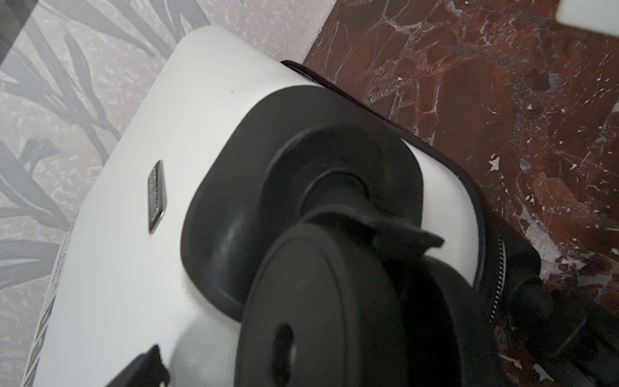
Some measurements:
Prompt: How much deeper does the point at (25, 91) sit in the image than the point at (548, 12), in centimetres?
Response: 16.4 cm

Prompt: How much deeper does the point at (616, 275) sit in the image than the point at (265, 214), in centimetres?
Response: 11.4 cm

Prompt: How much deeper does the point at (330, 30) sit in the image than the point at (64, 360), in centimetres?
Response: 37.5 cm

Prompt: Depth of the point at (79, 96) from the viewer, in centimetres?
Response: 51.0 cm

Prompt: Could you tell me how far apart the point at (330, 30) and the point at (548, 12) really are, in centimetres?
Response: 33.9 cm

